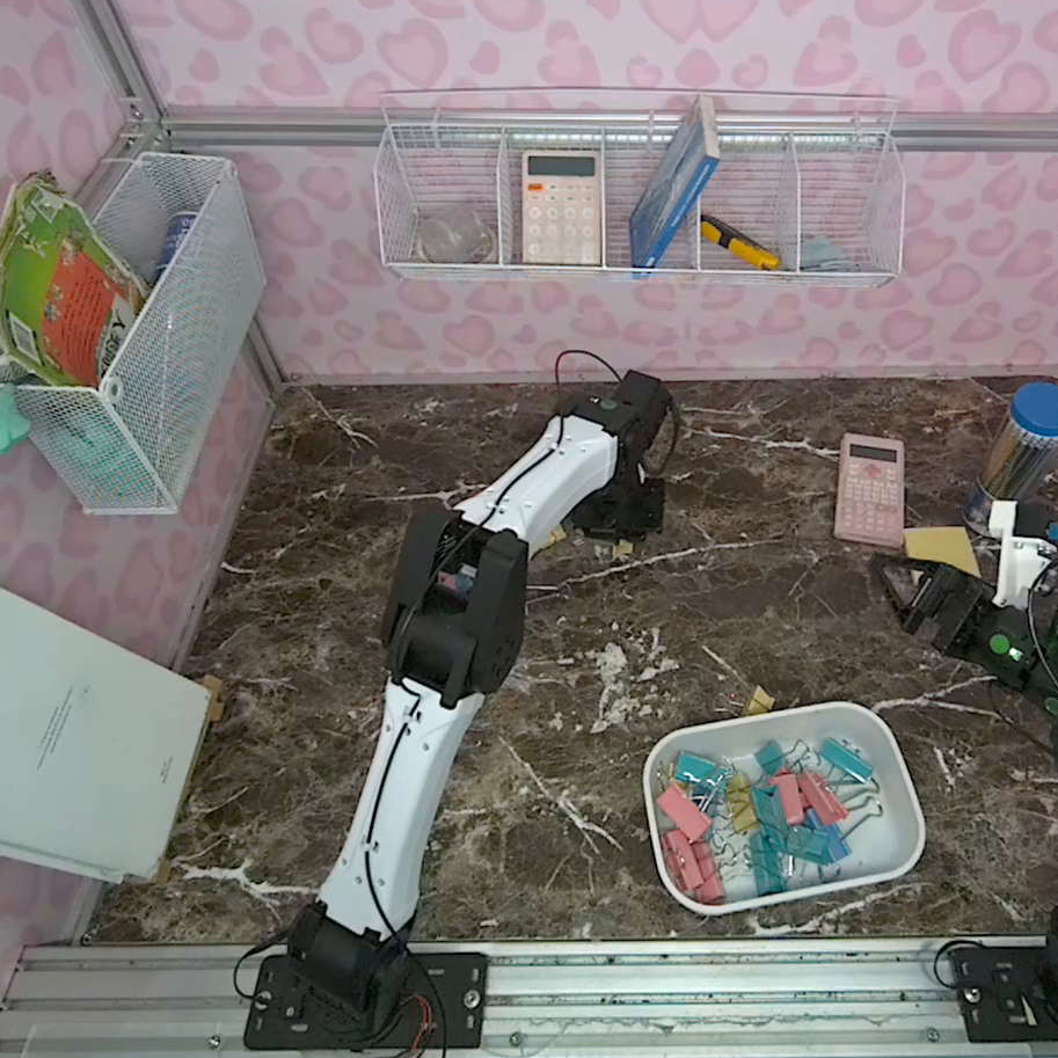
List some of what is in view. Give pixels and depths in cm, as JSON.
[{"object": "yellow binder clip cluster", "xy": [741, 803], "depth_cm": 84.5}, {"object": "pink binder clip", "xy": [691, 855], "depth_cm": 80.4}, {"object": "white storage tray", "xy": [861, 724], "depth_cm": 85.2}, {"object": "pink calculator", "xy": [868, 466], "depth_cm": 111.2}, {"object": "teal binder clip", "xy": [695, 772], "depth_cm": 85.1}, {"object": "pencil jar blue lid", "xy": [1036, 408], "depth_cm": 92.3}]
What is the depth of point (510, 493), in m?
0.69
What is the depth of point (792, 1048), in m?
0.73
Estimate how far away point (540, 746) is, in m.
0.90
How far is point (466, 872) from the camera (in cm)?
82.0
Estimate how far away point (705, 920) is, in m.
0.79
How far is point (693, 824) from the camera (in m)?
0.81
